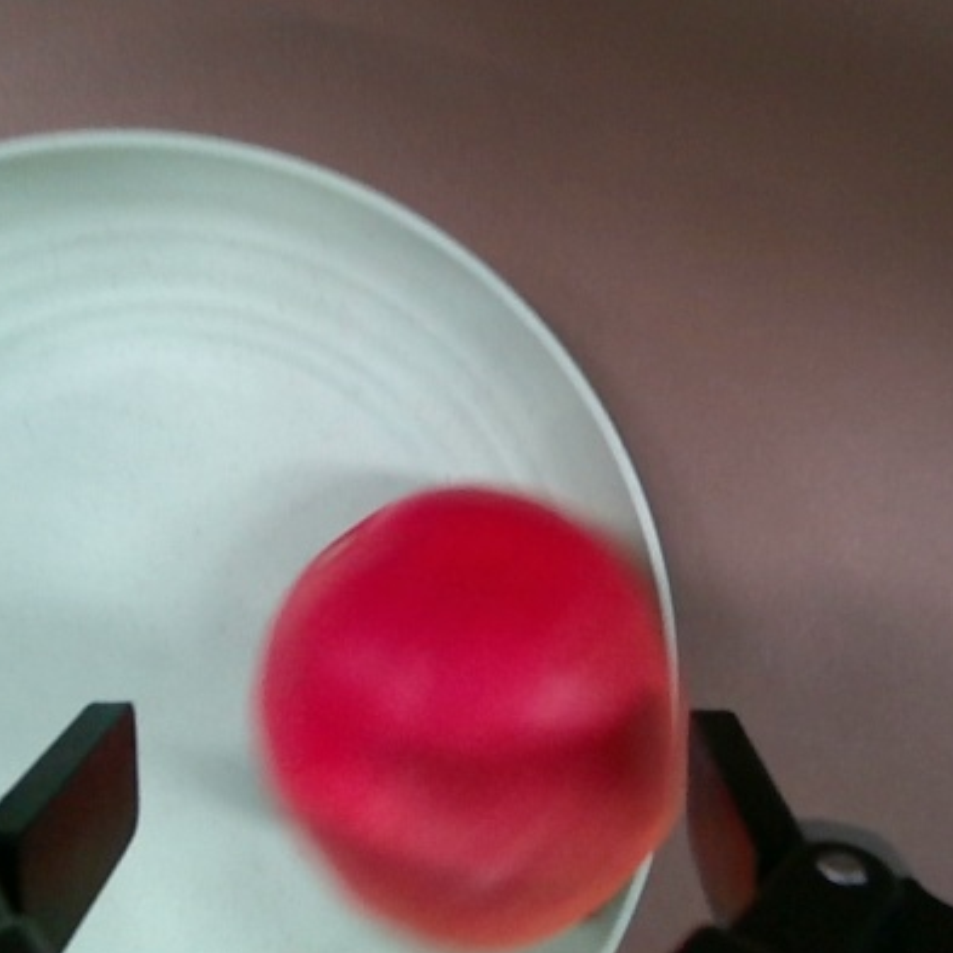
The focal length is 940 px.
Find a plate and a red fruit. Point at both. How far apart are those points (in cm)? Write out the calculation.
Plate: at (64, 435), depth ≈ 21.2 cm
Red fruit: at (471, 745), depth ≈ 15.2 cm
Gap across the image ≈ 10.5 cm
Depth gap = 21.2 − 15.2 = 6.0 cm
Total distance = √(gap across the image² + depth gap²) = √(10.5² + 6.0²) = 12.1 cm
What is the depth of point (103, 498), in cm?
21.2
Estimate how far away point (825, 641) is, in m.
0.22
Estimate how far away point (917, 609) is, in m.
0.22
